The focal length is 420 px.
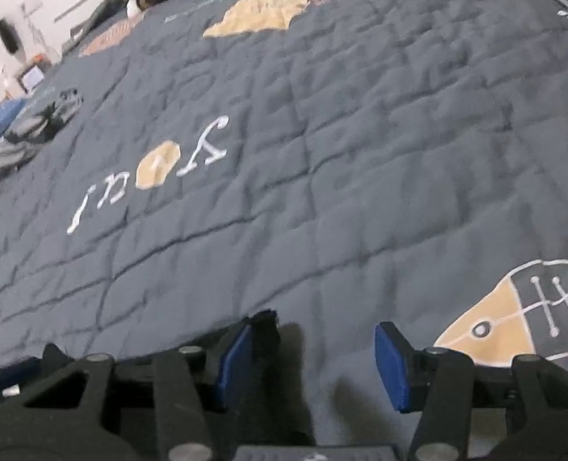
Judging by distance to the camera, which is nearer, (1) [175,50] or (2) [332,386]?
(2) [332,386]

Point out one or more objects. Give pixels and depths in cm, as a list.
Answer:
- crumpled grey garment (14,141): 68.0 cm
- bed (470,107): 28.5 cm

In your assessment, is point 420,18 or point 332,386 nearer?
point 332,386

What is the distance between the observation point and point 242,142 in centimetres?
37.8

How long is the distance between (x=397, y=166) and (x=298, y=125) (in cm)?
11.5

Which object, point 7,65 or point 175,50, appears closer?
point 175,50

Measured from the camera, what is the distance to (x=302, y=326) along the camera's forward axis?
22.9 cm

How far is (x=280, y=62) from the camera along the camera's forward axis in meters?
0.46

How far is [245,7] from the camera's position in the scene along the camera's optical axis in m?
0.71

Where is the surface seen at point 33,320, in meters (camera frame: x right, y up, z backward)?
(-0.237, -0.083, -0.341)

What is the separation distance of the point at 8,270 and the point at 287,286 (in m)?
0.37

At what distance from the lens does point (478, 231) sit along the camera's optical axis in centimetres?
21.8

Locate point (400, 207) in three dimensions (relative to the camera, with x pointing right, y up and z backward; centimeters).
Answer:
(7.2, 1.4, -25.4)

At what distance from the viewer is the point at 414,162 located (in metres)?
0.27

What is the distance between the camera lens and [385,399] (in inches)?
7.19

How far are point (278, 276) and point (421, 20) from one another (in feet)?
1.11

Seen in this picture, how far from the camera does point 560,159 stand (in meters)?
0.22

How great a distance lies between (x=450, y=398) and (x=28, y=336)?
37.7 centimetres
